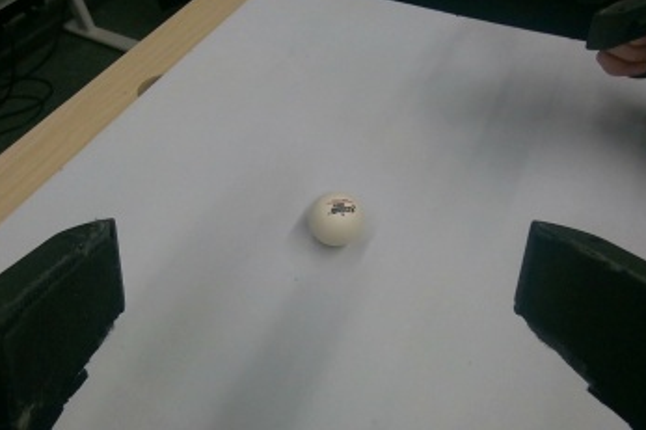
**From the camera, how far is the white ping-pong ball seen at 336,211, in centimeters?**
About 28.6 cm

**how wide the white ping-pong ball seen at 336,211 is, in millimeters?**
About 39 mm

